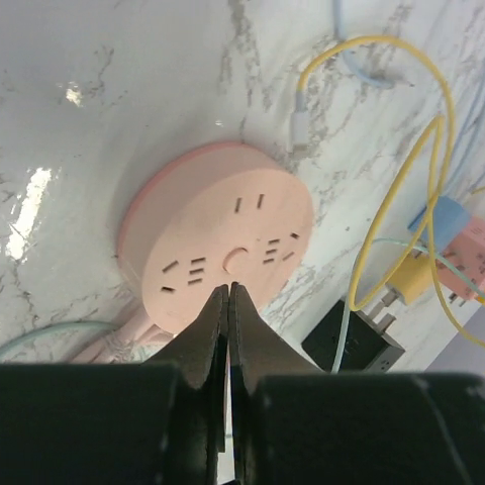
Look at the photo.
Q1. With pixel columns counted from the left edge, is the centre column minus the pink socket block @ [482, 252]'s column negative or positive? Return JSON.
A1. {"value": "negative"}

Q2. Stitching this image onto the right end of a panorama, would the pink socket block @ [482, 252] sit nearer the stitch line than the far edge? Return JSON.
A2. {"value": "no"}

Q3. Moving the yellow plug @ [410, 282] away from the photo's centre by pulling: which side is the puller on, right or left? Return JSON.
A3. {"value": "right"}

